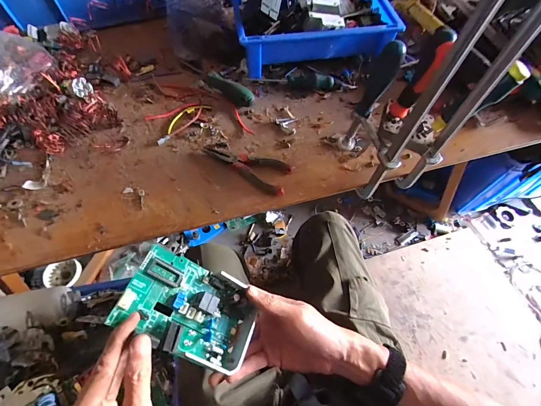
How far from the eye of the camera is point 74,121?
505mm

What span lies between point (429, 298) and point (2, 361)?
1219mm

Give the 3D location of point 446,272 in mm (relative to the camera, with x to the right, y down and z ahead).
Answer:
(674, 268, 1106)

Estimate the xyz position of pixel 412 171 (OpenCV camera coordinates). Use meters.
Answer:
(0.234, -0.052, 0.476)

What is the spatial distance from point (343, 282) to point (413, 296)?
0.70 metres

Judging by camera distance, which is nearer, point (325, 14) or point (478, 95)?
point (478, 95)

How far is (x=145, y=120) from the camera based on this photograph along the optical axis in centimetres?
52.7

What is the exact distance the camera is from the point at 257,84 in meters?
0.58

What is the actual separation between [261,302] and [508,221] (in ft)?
4.53

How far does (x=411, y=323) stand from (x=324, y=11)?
1.00 meters

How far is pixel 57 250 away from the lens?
414 millimetres

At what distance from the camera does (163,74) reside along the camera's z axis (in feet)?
1.90

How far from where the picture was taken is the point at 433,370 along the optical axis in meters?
0.94

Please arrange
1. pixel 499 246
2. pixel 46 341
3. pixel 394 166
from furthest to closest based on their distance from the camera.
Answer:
pixel 499 246 → pixel 46 341 → pixel 394 166

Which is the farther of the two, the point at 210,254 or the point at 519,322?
the point at 519,322

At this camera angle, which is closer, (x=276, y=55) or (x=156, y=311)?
(x=156, y=311)

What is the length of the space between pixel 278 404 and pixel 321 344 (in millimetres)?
186

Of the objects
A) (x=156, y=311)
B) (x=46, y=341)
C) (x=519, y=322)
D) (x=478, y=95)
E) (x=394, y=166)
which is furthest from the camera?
(x=519, y=322)

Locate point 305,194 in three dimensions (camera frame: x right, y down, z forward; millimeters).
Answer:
(56, -13, 464)

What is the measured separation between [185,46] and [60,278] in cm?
101.8

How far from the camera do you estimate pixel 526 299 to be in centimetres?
106.5

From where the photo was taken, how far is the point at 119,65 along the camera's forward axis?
55.6cm

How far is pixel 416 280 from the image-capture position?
1080 millimetres
